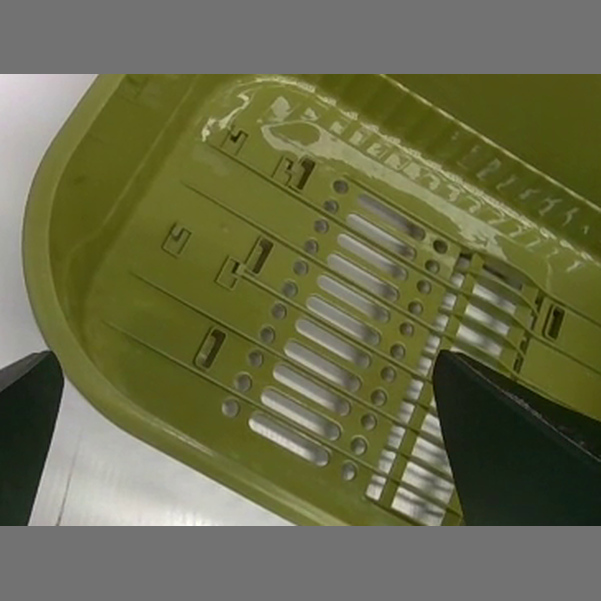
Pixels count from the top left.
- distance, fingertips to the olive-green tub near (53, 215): 107 millimeters
